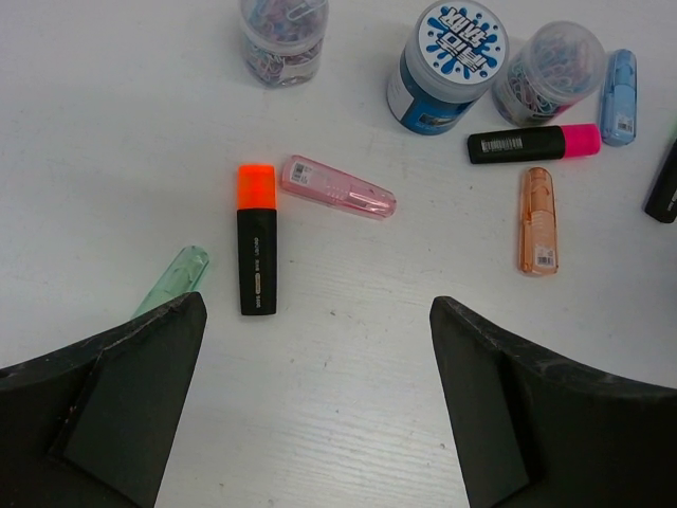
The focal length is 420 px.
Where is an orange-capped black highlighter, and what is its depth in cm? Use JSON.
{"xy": [257, 203], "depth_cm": 28.6}
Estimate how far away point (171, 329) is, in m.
0.12
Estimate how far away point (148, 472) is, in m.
0.11
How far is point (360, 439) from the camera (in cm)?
28.7
